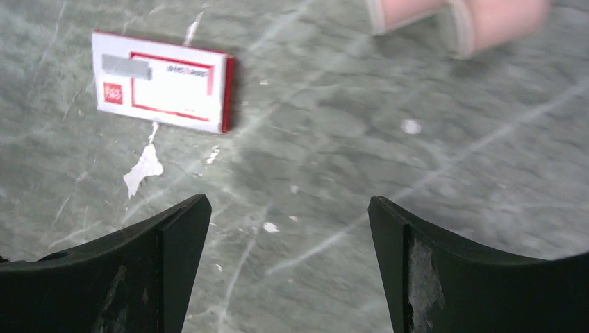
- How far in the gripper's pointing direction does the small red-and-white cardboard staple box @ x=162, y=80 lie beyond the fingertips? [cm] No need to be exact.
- 4cm.
